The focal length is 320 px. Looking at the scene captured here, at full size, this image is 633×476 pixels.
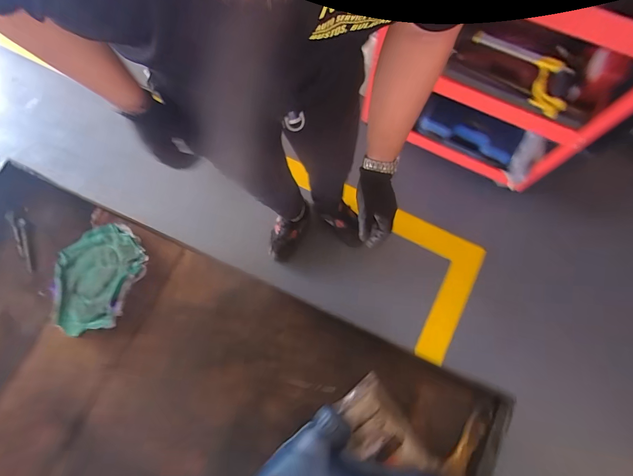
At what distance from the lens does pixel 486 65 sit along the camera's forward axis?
1.101 m

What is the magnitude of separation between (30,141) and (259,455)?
172.3 centimetres

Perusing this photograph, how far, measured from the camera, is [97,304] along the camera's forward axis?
43.6 cm

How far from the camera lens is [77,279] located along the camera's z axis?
1.534ft

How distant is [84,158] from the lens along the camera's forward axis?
4.829 feet

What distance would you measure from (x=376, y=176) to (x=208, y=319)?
380mm

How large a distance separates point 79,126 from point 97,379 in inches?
59.38

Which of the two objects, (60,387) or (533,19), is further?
(533,19)

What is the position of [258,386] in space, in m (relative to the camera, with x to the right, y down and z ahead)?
(-0.078, 0.200, 0.429)

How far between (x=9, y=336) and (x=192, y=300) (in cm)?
27.5

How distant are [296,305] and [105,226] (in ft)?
1.077

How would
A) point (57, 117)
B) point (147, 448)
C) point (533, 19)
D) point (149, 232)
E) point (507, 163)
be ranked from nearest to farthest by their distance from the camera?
point (147, 448), point (149, 232), point (533, 19), point (507, 163), point (57, 117)

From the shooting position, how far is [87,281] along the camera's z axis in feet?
1.523

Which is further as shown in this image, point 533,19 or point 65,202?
point 533,19

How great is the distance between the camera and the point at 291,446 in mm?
358

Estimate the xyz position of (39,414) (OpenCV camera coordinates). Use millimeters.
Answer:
(-369, 234, 423)

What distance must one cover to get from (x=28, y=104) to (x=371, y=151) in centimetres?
180.1

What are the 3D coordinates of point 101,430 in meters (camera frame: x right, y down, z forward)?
(-0.284, 0.253, 0.419)

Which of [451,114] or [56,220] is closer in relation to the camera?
[56,220]

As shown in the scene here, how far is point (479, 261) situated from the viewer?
4.242ft

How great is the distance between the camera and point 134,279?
1.420 feet

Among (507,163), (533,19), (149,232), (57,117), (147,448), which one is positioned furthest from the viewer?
(57,117)

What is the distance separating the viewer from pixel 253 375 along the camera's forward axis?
0.433 metres
